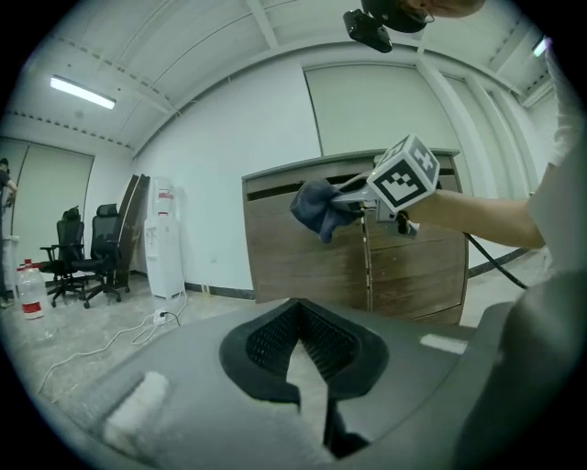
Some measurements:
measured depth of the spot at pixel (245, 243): 1.099 metres
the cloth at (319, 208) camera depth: 0.265 metres
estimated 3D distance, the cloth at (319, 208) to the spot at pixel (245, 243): 0.959 metres
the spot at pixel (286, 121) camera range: 1.011 metres
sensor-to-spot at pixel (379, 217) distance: 0.199 metres
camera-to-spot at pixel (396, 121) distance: 0.907 metres
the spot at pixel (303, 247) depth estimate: 0.415 metres
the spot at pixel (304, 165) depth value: 0.408 metres
